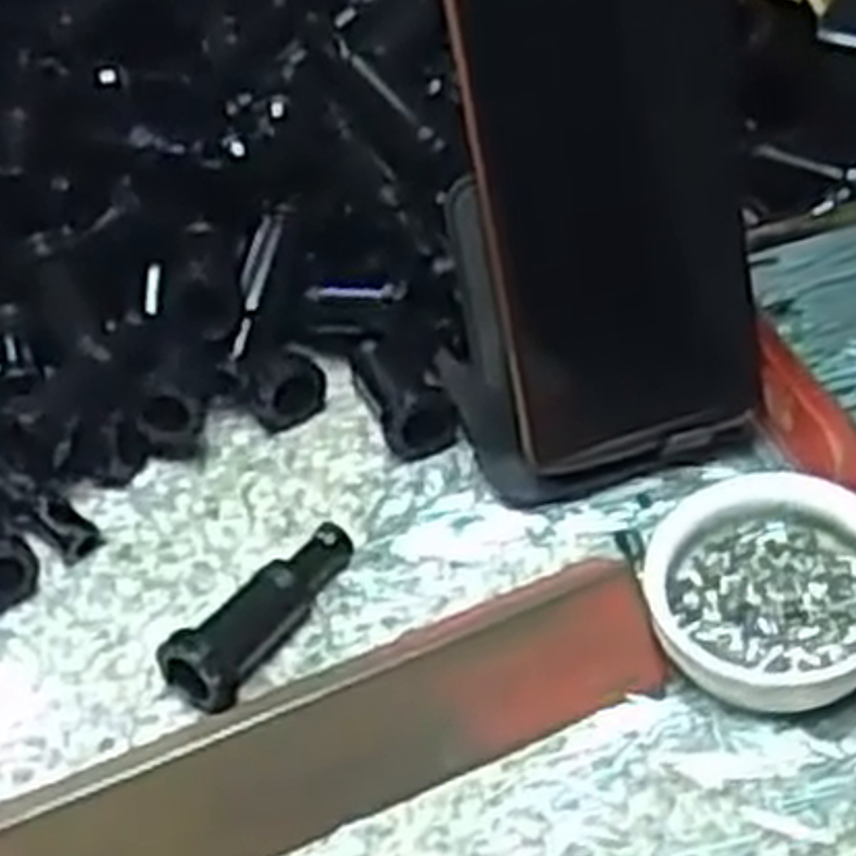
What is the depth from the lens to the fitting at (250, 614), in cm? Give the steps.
Opposite edges: (178, 693), (343, 529)
True size across the line of sight ≈ 6.7 cm
Apparent size = √((343 - 178)² + (693 - 529)²) = 233 px
Focal length ≈ 1600 px
Distance = focal length × true size / apparent size = 1600 × 6.7 / 233 = 46.0 cm
